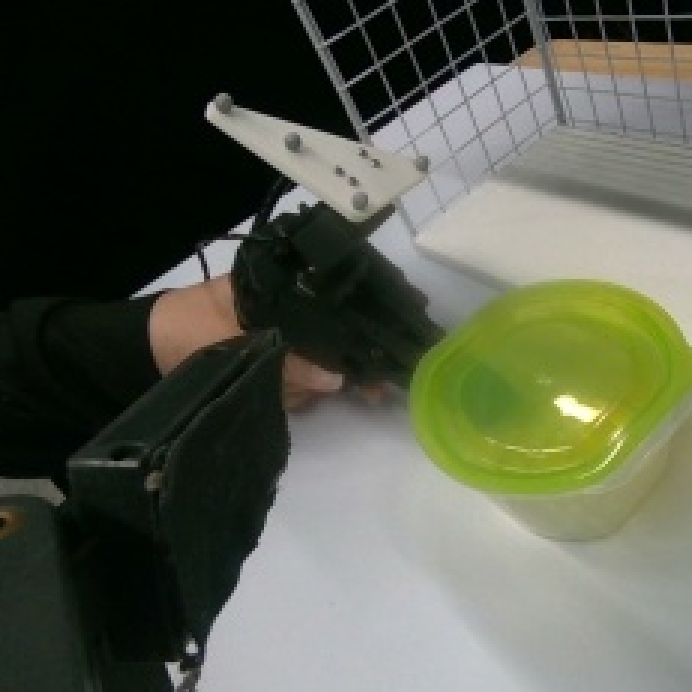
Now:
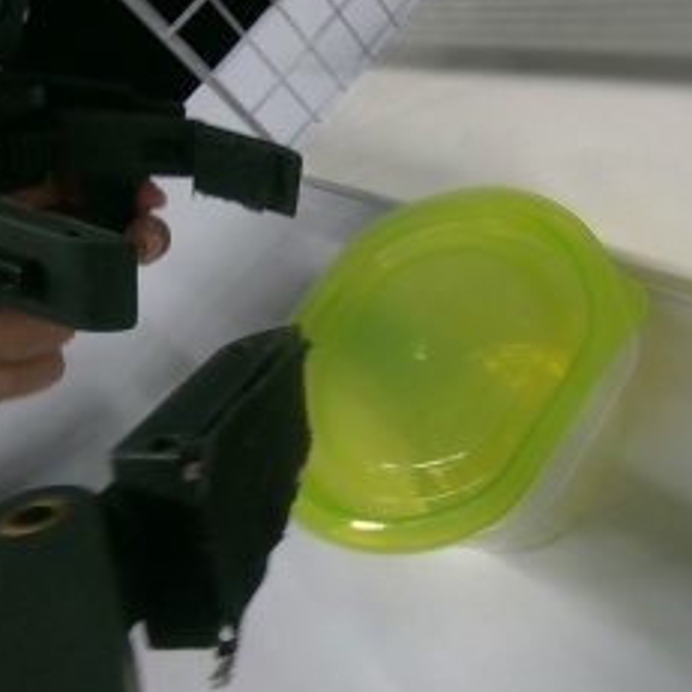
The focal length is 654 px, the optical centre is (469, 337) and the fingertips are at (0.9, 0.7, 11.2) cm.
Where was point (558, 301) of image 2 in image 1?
[640, 366]
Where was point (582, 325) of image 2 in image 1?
[660, 380]
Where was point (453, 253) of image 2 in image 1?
[568, 321]
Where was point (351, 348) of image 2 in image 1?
[481, 369]
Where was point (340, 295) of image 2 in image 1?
[478, 334]
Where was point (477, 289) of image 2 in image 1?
[582, 347]
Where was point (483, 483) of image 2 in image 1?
[560, 470]
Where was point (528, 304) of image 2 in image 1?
[619, 363]
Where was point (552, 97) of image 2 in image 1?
[639, 231]
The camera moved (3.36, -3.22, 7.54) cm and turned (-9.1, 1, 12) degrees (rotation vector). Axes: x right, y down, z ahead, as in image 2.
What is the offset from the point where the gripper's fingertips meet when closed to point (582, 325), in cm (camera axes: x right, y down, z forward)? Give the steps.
In image 1: (660, 380)
Lens distortion: small
With the camera's turn undone = (660, 380) rotated by (9.1, -1, -12) degrees = (643, 237)
Shift in y = 237 - 325 = -88 px
Pixels from centre = 237 - 337 = -100 px
Depth = (focal length * move down - pixels from centre * move ahead) / shift = (654 * (-3.22) - (-100) * 7.54) / (-88) = (-2105.88 - (-754)) / (-88) = -1351.88 / (-88) = 15.4 cm
Right of the camera = (x - centre x) * depth / focal length = (582 - 469) * 15.4 / 654 = 2.7 cm
Down from the camera = (y - centre y) * depth / focal length = (325 - 337) * 15.4 / 654 = -0.3 cm
Offset = (right, down, depth) - fingertips = (2.7, -0.3, 15.4) - (0.9, 0.7, 11.2) = (1.8, -1.0, 4.2) cm
Would closing now pinch that exact spot? no
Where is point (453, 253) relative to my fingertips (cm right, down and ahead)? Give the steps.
In image 1: (568, 321)
Lens distortion: small
With the camera's turn undone = (568, 321) rotated by (9.1, -1, -12) degrees = (542, 197)
Shift in x = 542 - 453 = 89 px
Pixels from centre = 542 - 469 = 73 px
Depth = (focal length * move right - pixels from centre * move ahead) / shift = (654 * 3.36 - 73 * 7.54) / 89 = (2197.44 - 550.42) / 89 = 1647.02 / 89 = 18.5 cm
Right of the camera = (x - centre x) * depth / focal length = (453 - 469) * 18.5 / 654 = -0.5 cm
Down from the camera = (y - centre y) * depth / focal length = (253 - 337) * 18.5 / 654 = -2.4 cm
Offset = (right, down, depth) - fingertips = (-0.5, -2.4, 18.5) - (0.9, 0.7, 11.2) = (-1.4, -3.1, 7.3) cm
Would closing now pinch that exact spot? no
